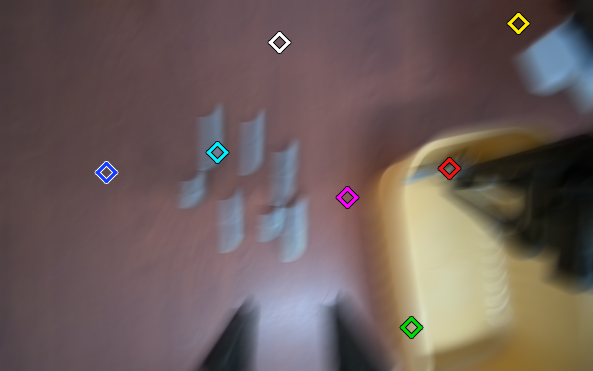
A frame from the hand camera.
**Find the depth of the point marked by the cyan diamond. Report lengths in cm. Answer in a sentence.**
From the lens, the point marked by the cyan diamond is about 19.5 cm away.

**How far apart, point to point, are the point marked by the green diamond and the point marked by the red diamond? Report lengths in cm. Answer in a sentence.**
Between the point marked by the green diamond and the point marked by the red diamond, the distance is 14.8 cm.

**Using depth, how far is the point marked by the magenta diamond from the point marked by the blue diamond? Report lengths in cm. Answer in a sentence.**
Between the point marked by the magenta diamond and the point marked by the blue diamond, the distance is 23.2 cm.

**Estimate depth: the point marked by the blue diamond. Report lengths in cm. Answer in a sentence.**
Seen from the camera, the point marked by the blue diamond lies at a depth of 19.0 cm.

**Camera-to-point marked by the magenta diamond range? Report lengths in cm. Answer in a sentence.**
The point marked by the magenta diamond lies at roughly 22.0 cm from the camera.

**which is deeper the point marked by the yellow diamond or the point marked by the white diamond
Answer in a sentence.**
Of the pair the point marked by the yellow diamond and the point marked by the white diamond, the one farther out is the point marked by the yellow diamond.

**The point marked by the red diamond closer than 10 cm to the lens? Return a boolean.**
False

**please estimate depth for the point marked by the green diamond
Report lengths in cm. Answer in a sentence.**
The distance between the lens and the point marked by the green diamond is 16.3 cm.

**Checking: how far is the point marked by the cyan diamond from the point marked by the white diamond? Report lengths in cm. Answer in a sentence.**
A straight line from the point marked by the cyan diamond to the point marked by the white diamond would be 12.3 cm long.

